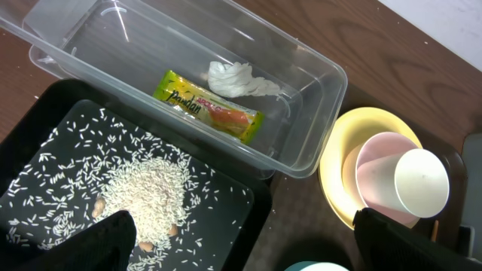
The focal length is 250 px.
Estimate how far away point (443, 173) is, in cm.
28.2
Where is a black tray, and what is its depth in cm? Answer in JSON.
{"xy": [49, 115], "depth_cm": 26.9}
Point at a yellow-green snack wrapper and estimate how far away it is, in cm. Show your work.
Location: (235, 120)
Endpoints: (162, 81), (257, 130)
Size in pixels = √((257 - 162)² + (130 - 81)²) = 107 px
Real size ≈ 13.2 cm
Depth = focal length · real size / size in pixels = 250 · 13.2 / 107 = 30.8 cm
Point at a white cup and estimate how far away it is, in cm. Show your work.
Location: (404, 178)
Endpoints: (396, 154), (412, 213)
Size in pixels = √((412 - 396)² + (213 - 154)²) = 61 px
Real size ≈ 6.6 cm
Depth = focal length · real size / size in pixels = 250 · 6.6 / 61 = 27.0 cm
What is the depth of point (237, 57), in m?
0.338
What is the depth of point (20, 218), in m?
0.254
